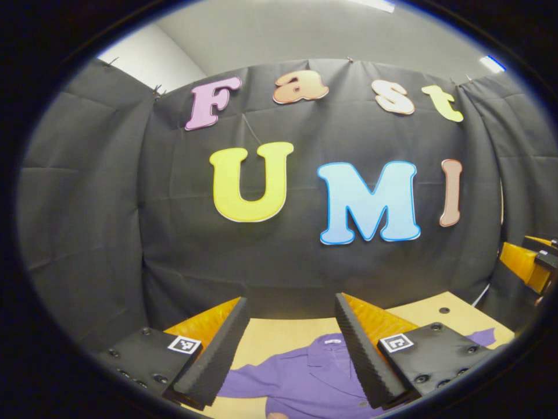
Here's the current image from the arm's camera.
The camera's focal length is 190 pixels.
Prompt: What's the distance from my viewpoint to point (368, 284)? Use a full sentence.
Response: From the lens, point (368, 284) is about 0.653 m away.

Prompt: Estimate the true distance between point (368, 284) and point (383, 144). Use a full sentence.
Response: Going straight from point (368, 284) to point (383, 144) covers 0.693 m.

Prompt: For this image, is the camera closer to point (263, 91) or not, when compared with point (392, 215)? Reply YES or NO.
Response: NO

